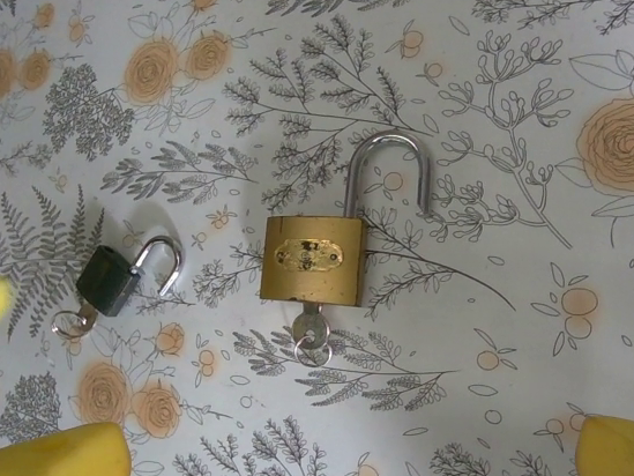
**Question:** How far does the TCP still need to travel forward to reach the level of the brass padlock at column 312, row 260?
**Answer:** Approximately 0.114 m.

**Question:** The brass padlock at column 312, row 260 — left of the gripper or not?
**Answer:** Yep.

